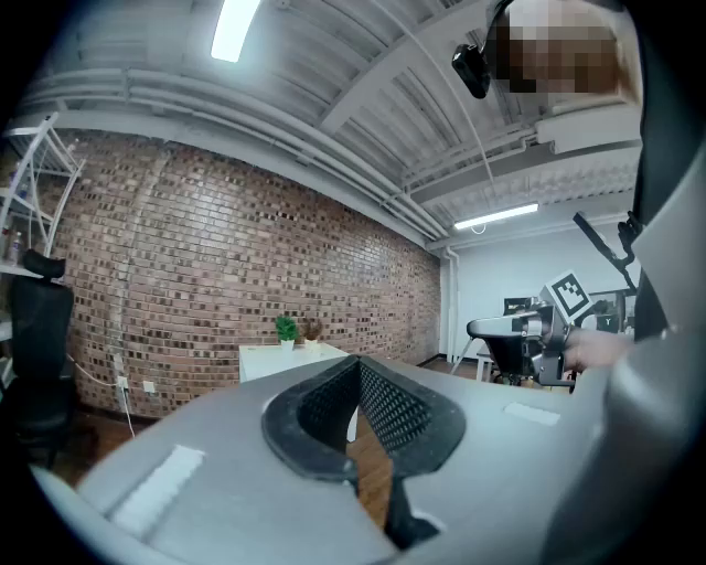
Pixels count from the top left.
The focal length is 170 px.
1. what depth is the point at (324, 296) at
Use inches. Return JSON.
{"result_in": 66.3}
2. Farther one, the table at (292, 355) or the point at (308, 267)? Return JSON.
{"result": "point at (308, 267)"}
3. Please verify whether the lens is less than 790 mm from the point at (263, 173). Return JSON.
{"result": false}
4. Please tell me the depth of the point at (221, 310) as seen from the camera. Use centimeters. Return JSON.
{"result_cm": 105.8}
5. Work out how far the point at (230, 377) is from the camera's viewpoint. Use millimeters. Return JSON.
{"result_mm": 1023}
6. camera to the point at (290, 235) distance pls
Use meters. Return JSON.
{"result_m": 1.488}
